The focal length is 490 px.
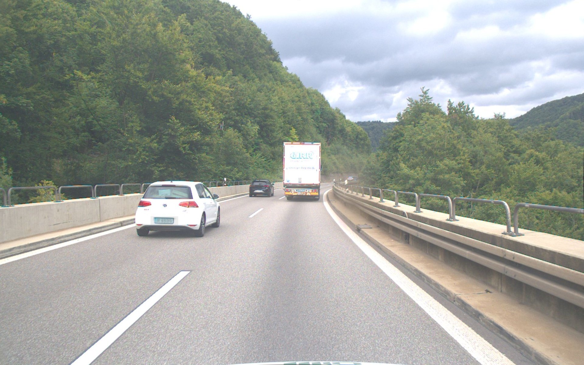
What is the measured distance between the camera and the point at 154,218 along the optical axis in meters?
11.3

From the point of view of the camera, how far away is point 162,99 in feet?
126

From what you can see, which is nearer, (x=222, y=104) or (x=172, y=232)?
(x=172, y=232)

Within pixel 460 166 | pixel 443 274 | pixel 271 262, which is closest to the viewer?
pixel 443 274

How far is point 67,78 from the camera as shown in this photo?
36527 millimetres

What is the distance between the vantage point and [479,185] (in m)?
71.5

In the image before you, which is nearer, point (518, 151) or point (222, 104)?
point (222, 104)

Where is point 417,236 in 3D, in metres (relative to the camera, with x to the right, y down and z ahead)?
(2.61, 1.18, 10.64)

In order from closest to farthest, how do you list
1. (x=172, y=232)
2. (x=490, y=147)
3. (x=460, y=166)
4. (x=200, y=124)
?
(x=172, y=232) < (x=200, y=124) < (x=460, y=166) < (x=490, y=147)

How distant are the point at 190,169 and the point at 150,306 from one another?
1335 inches

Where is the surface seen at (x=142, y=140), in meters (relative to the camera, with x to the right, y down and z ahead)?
(-10.71, -2.55, 34.06)

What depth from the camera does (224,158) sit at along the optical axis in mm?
56627

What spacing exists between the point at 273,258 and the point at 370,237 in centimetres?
440

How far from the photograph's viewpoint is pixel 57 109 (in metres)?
35.5

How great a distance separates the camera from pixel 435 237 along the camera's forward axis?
876cm

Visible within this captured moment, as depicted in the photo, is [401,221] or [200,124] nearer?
[401,221]

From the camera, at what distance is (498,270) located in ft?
21.2

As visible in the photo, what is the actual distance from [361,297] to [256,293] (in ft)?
4.61

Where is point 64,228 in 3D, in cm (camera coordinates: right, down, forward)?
(-621, 125, 1314)

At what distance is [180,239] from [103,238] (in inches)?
82.4

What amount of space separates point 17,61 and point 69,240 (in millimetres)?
19114

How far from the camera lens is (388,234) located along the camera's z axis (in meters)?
13.0

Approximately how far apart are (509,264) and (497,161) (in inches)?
2503
